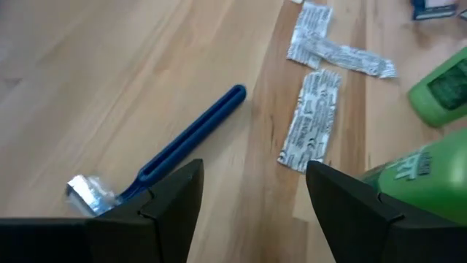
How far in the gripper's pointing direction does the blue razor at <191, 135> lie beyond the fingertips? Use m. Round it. The blue razor at <191, 135>: 0.03 m.
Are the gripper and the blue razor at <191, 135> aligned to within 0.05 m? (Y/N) Y.
